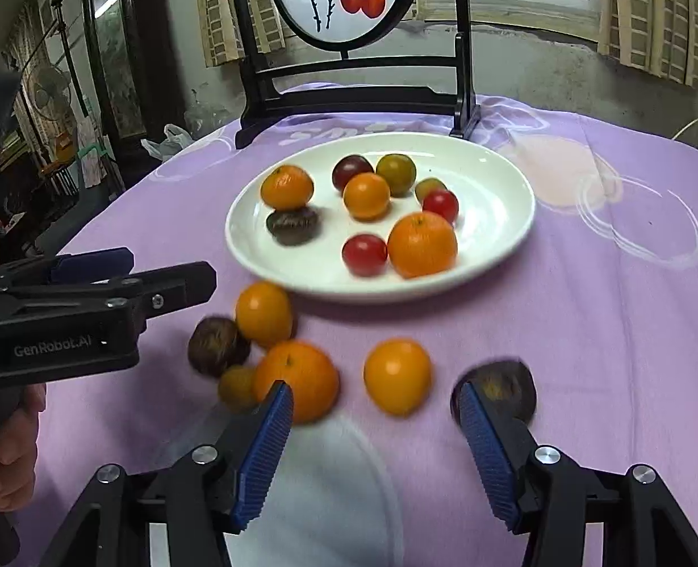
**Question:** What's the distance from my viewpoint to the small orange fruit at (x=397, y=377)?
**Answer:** 6.4 inches

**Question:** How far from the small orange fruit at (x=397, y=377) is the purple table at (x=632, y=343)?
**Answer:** 6.2 inches

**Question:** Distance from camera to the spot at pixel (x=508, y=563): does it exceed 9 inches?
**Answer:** no

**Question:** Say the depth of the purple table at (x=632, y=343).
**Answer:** 6.6 inches

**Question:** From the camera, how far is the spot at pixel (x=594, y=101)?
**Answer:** 28.7 inches

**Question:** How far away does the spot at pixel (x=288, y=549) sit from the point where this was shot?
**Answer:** 5.1 inches

